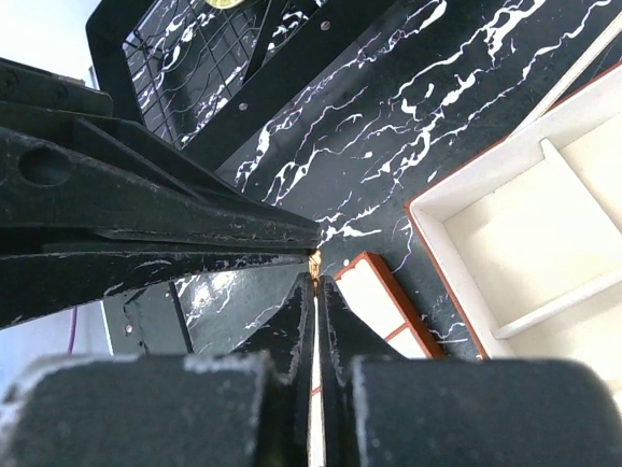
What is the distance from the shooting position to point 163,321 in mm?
463

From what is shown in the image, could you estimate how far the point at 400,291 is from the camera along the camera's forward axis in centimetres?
30.7

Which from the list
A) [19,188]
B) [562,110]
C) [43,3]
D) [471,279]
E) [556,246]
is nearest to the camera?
[19,188]

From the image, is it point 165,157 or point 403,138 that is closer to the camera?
point 165,157

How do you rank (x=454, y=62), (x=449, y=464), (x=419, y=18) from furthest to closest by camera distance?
(x=419, y=18) > (x=454, y=62) > (x=449, y=464)

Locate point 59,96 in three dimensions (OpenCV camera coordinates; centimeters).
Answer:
(-7.2, -3.9, 12.1)

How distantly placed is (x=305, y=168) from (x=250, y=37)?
179 millimetres

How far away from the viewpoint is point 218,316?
0.42 m

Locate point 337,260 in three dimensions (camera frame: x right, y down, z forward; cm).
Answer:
(2.2, 2.3, 34.8)

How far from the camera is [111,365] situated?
0.03 m

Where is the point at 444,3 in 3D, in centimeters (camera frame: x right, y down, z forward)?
(10.6, -18.2, 32.6)

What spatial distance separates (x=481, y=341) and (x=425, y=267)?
0.09 metres

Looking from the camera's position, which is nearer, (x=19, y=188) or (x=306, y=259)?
(x=19, y=188)

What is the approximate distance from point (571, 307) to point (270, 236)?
0.21 m

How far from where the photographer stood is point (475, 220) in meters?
0.28

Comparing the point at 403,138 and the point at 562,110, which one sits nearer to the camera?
the point at 562,110

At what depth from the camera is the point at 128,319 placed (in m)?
0.50

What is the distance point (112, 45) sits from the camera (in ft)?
1.83

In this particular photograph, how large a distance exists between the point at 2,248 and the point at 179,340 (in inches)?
15.00

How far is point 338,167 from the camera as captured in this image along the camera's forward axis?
362 millimetres

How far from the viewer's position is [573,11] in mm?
271

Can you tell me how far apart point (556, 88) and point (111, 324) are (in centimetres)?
51.7

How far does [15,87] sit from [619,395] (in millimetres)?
293
